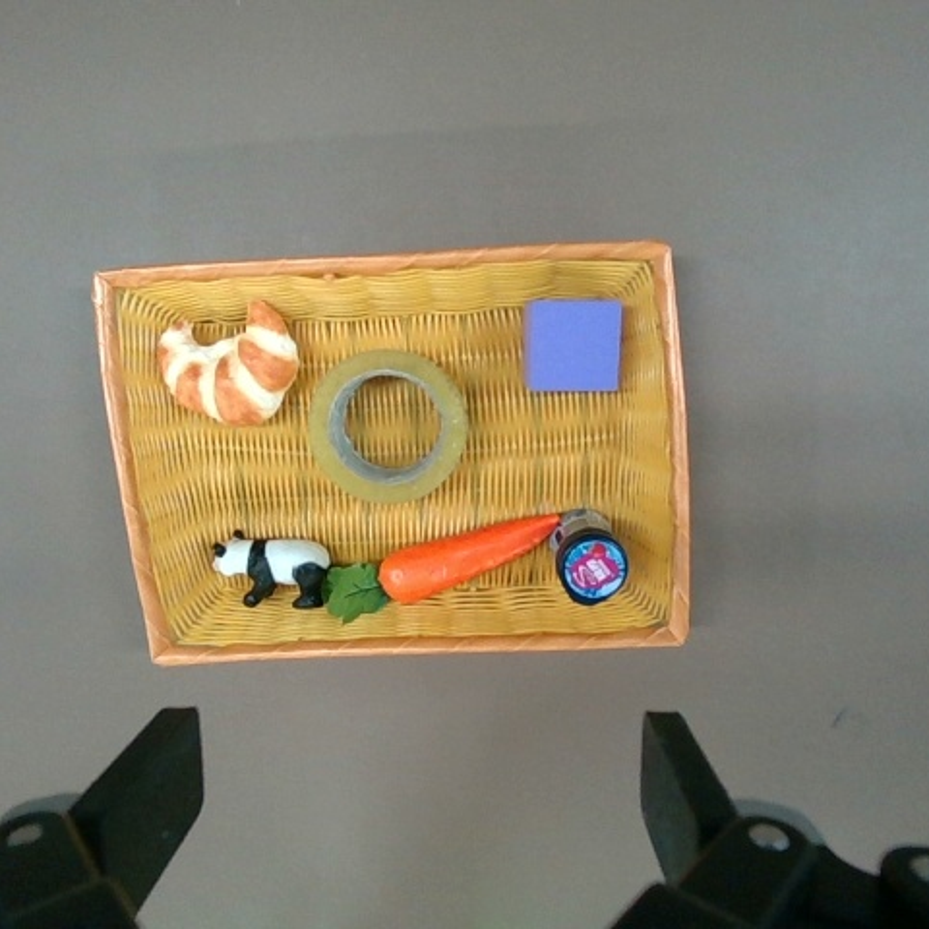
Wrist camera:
- Work out how much the end effector should move sideways and vertically to point at the tray at pixel (388, 266). (in centimeters) Format: JSON Count right and up as positive.
- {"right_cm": -4, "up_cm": 17}
- How far forward must the end effector still travel before its fingertips draw even with the tray at pixel (388, 266)? (in centimeters) Format: JSON
- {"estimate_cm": 36}
